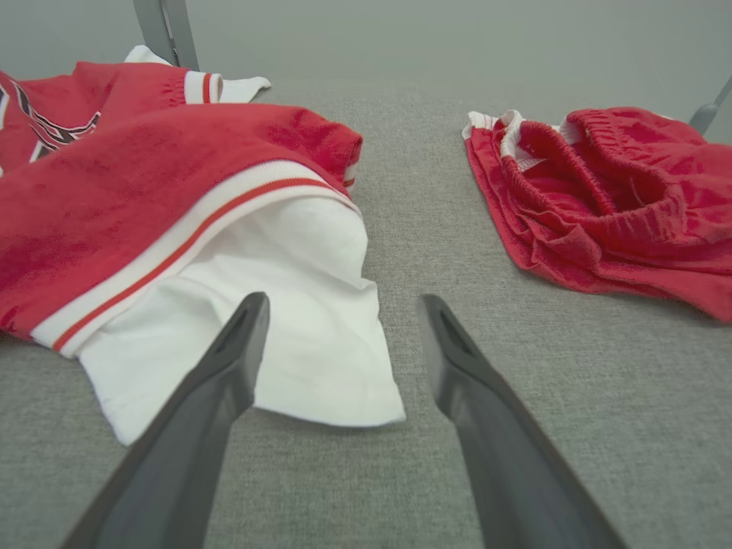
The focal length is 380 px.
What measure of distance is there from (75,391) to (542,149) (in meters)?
0.251

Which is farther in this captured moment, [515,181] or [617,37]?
[617,37]

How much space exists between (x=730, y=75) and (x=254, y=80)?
862 mm

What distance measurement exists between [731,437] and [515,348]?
8.0cm

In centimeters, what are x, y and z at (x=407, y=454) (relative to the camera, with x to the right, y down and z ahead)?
(1.3, 5.8, 12.4)

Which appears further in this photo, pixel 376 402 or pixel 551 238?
pixel 551 238

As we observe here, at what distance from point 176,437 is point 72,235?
123 mm

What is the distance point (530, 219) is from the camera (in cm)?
19.6

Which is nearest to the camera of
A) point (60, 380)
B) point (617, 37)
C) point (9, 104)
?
point (60, 380)

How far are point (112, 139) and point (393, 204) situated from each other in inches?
5.36

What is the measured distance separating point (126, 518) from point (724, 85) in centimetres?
102.8

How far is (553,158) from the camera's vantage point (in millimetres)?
220

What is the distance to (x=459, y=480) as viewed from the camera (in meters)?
0.121

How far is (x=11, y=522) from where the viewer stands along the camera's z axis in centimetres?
9.8

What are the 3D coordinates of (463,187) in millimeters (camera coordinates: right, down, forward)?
(56, -51, 227)

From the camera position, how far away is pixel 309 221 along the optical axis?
5.85 inches

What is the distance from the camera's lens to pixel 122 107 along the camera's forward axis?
18.1 centimetres

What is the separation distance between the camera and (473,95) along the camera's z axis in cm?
34.2

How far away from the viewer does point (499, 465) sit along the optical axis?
0.068 m

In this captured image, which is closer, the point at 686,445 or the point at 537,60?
the point at 686,445

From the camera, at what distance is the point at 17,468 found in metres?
0.106

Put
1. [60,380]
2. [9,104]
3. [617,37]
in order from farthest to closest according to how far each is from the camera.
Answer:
[617,37] → [9,104] → [60,380]

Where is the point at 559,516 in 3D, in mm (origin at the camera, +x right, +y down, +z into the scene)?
(29, 36, 58)
